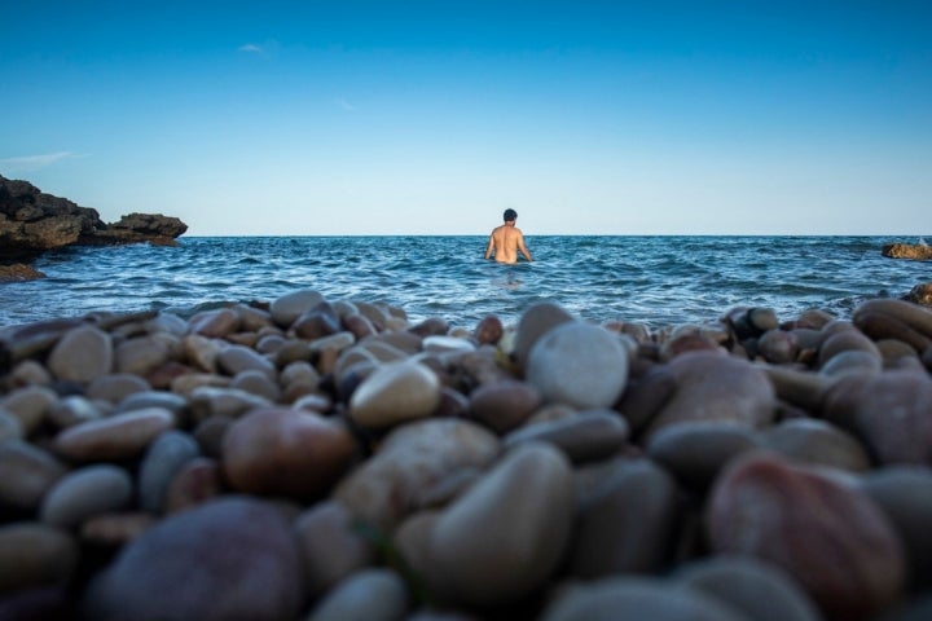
What's the z-distance of the beach pebble at pixel [416, 470] from the camera in millimetres?
347
What's the z-distance of the spot at pixel [588, 360] from the camera in millimetres?
439
What's the z-distance of the spot at pixel [664, 456] from the camera in millimetres?
318
What's the z-distance of the spot at pixel [422, 396] from the camera in millimetres?
398
What's the z-distance of the spot at pixel [693, 448] from the camera in millimetres?
312
How distant is the beach pebble at pixel [416, 470] from the spot at pixel [422, 396] in millimetres?
60
Measure how far the spot at pixel [693, 448] and the spot at pixel [664, 456] are from each other. (Unit: millimetres)
14
